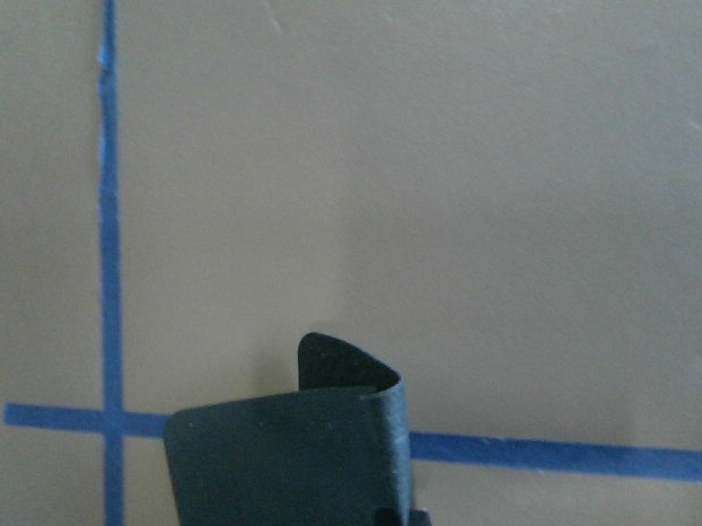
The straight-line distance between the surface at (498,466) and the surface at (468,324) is 50mm.
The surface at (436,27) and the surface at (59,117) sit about 166mm from each other.
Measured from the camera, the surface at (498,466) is 183mm away.
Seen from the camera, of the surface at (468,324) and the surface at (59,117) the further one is the surface at (59,117).
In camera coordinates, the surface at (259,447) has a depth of 156mm.
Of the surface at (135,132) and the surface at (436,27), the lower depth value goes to the surface at (436,27).
